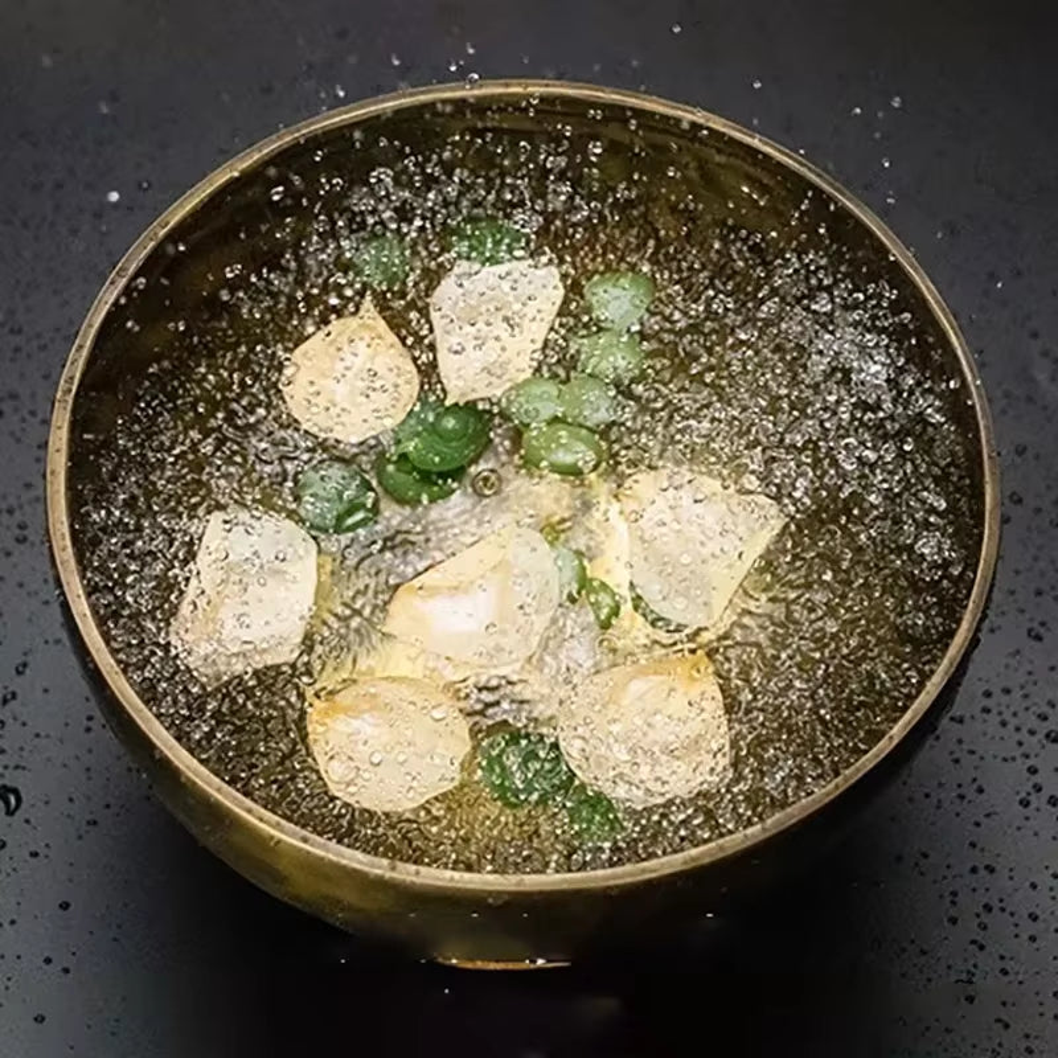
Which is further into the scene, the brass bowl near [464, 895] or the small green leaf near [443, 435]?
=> When the brass bowl near [464, 895] and the small green leaf near [443, 435] are compared by camera distance, the farther is the small green leaf.
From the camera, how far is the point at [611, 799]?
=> The estimated depth of the point at [611, 799] from the camera is 679 millimetres.
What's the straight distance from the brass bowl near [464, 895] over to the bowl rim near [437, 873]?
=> Measured in 3D, the distance from the brass bowl near [464, 895] to the bowl rim near [437, 873] is 7 millimetres.
